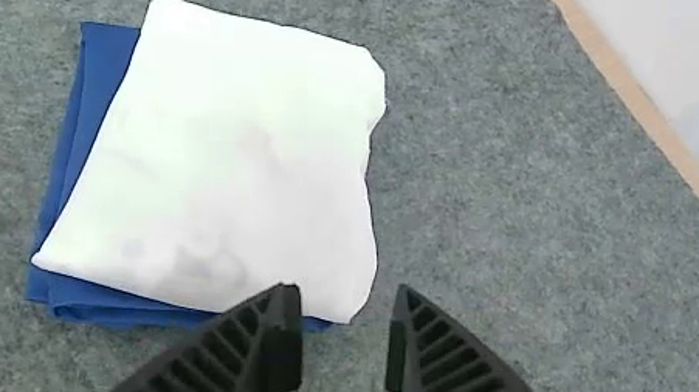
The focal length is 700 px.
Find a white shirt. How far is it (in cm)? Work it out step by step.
Location: (225, 183)
Endpoints: (193, 307), (269, 24)
Span in the image = √((269 - 193)² + (307 - 24)²) = 293 px
True span ≈ 13.5 cm
Depth = focal length · true span / span in the image = 700 · 13.5 / 293 = 32.3 cm
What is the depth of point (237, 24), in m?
0.327
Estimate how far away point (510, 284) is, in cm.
36.3
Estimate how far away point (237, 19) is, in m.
0.328
